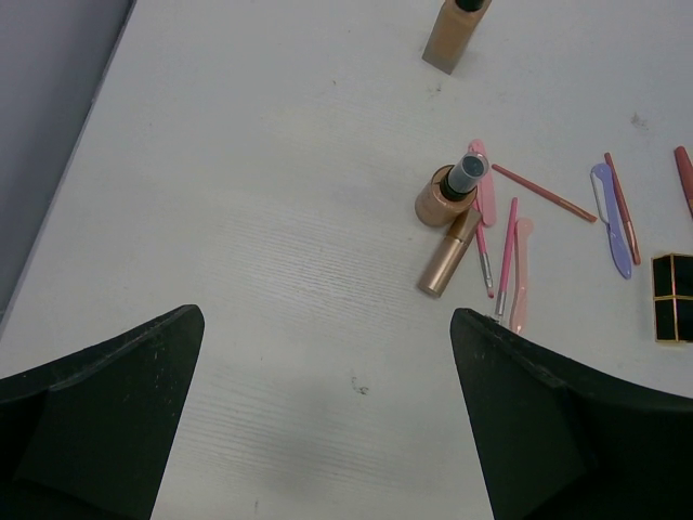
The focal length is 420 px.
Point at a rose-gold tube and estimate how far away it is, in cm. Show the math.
Location: (441, 268)
Endpoints: (427, 292), (474, 209)
Apparent size = √((474 - 427)² + (292 - 209)²) = 95 px
Physical size ≈ 7.9 cm
Distance from the camera = focal length × physical size / apparent size = 420 × 7.9 / 95 = 34.9 cm
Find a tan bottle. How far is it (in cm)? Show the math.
Location: (460, 16)
Endpoints: (436, 19), (469, 37)
Apparent size = √((469 - 436)² + (37 - 19)²) = 38 px
Physical size ≈ 3.1 cm
Distance from the camera = focal length × physical size / apparent size = 420 × 3.1 / 38 = 34.3 cm
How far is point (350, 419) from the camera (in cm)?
33.0
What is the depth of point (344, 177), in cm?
36.4
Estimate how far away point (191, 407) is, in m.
0.32
